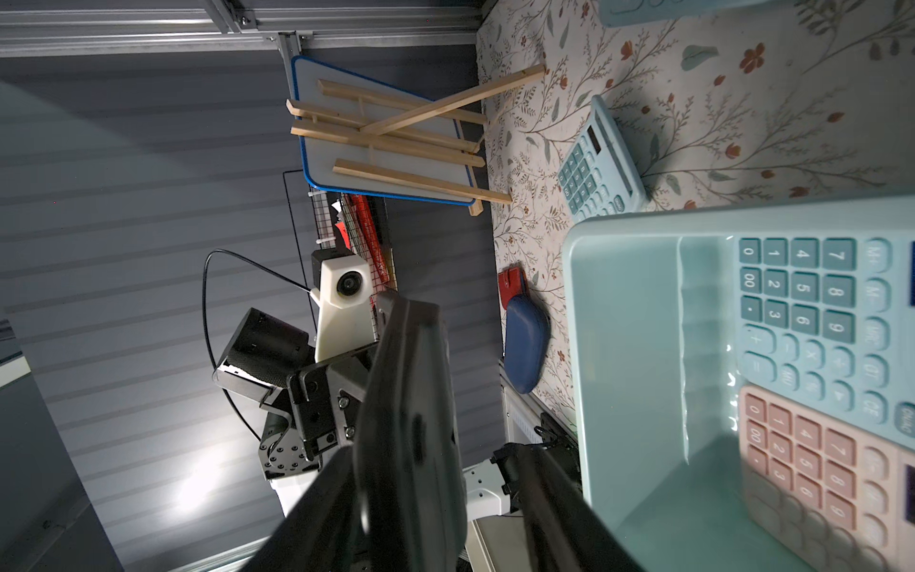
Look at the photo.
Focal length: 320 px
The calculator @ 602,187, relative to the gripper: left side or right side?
right
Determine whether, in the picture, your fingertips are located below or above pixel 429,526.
above
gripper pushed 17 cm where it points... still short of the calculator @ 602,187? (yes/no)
yes
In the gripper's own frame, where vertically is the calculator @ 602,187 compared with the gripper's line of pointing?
1.3 cm up
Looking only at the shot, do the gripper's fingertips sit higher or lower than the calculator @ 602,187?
lower
